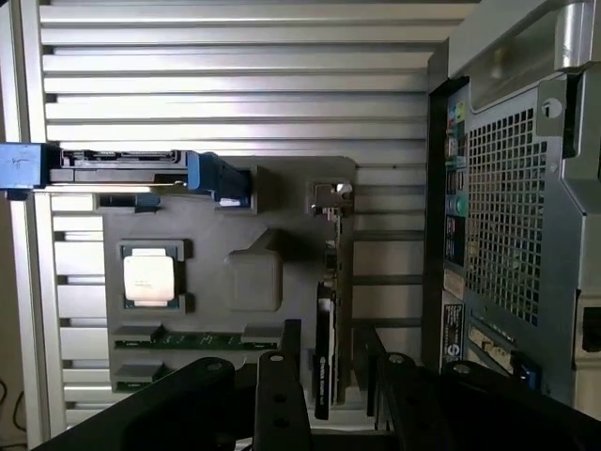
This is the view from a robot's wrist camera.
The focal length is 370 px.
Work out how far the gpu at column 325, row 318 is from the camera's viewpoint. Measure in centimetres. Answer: 24.9
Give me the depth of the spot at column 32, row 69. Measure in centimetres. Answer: 31.9
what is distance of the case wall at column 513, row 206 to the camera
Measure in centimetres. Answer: 20.6
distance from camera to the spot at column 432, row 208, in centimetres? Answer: 30.5
